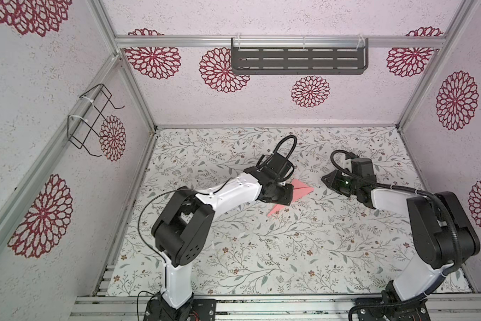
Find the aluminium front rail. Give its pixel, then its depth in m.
(100, 314), 0.766 m
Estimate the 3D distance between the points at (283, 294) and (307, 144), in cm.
61.9
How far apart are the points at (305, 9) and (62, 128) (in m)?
0.818
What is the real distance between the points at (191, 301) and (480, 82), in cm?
107.3
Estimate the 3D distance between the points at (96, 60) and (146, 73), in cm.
20.4
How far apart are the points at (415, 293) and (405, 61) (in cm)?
83.2
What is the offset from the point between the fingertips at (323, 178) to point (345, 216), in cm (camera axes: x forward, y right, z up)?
-3.3, 7.1, -13.1
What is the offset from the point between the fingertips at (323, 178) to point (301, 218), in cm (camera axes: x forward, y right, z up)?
-4.2, -8.8, -13.9
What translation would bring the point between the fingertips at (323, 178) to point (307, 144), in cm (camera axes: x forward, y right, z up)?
19.2, -2.9, 13.5
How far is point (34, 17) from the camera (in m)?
0.639
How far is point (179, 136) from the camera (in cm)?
120.4
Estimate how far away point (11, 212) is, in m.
0.552
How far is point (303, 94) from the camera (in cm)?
116.4
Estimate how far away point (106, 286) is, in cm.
81.1
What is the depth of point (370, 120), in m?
1.280
